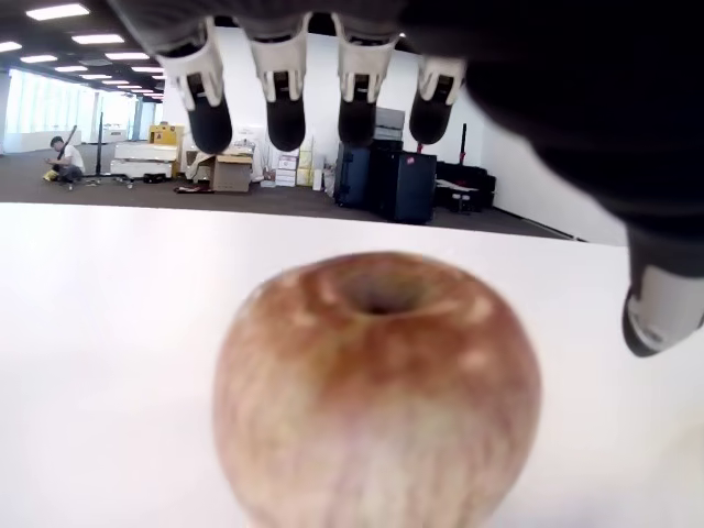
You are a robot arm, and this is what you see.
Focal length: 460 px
the apple @ column 376, row 391 depth: 76 mm
spatial distance the point at column 361, row 465 to the apple @ column 376, row 391: 13 mm
depth excess of the point at column 350, row 296 over the point at column 361, row 465: 28 mm
larger camera distance the point at column 459, row 318 or the point at column 618, row 488: the point at column 618, row 488
the point at column 251, row 473 camera depth: 82 mm
camera range to the point at column 435, row 444: 73 mm
depth to the point at column 341, row 494: 73 mm
real distance the point at column 350, row 296 to the point at column 618, row 488: 124 mm
